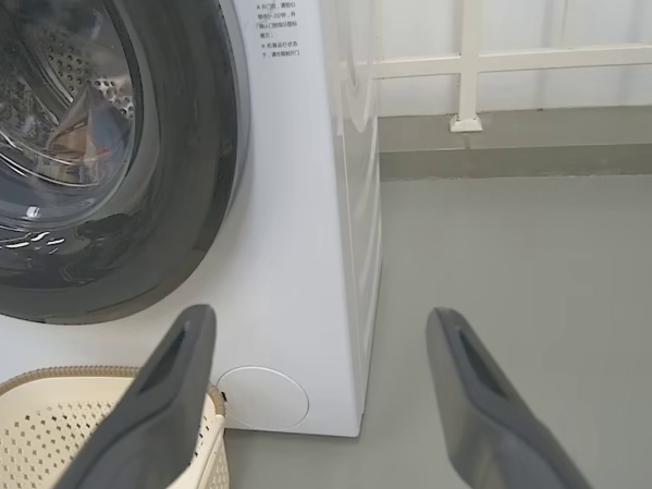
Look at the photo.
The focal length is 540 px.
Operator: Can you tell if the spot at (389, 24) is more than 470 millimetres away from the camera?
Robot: Yes.
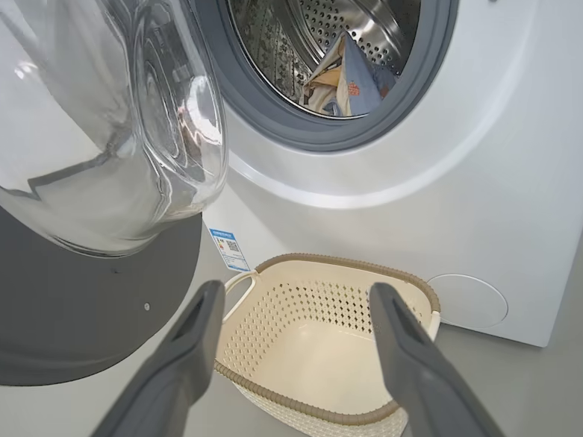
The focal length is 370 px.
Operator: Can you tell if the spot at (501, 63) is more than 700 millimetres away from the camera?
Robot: No.
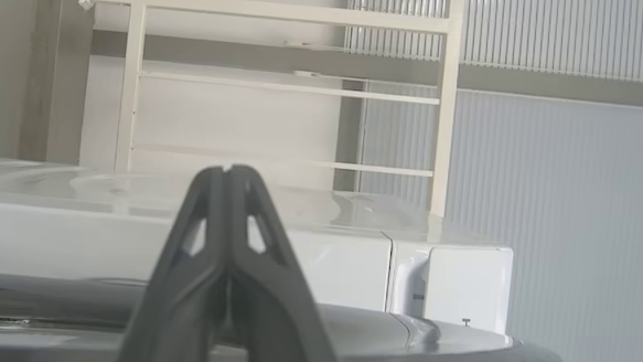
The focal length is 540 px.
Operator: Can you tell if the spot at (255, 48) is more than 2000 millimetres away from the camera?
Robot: No.
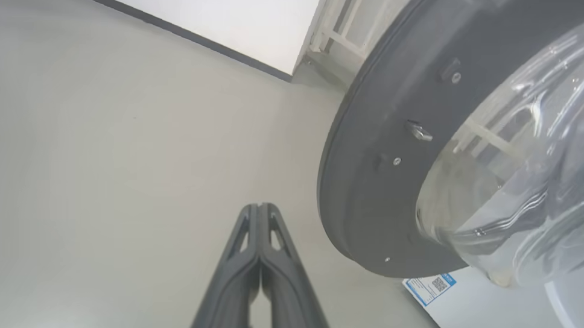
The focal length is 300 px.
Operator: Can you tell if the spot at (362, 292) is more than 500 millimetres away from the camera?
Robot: Yes.
